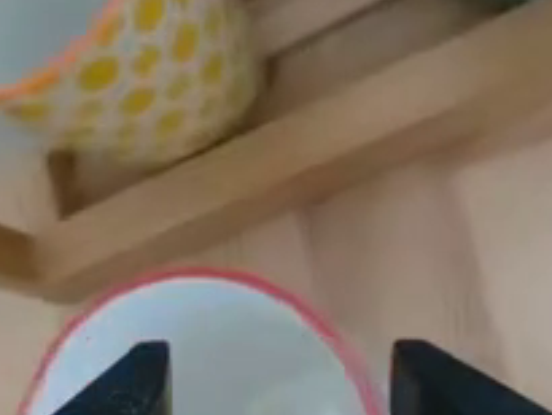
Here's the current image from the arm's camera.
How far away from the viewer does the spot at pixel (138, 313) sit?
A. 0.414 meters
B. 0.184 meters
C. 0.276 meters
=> B. 0.184 meters
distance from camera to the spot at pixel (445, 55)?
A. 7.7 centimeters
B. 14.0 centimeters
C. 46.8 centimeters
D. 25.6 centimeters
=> D. 25.6 centimeters
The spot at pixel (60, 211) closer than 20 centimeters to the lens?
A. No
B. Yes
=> A. No
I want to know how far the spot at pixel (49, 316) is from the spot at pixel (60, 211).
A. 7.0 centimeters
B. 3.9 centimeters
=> B. 3.9 centimeters
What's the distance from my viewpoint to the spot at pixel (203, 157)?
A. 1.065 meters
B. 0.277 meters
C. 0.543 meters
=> B. 0.277 meters
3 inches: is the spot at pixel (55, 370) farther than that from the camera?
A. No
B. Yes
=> B. Yes
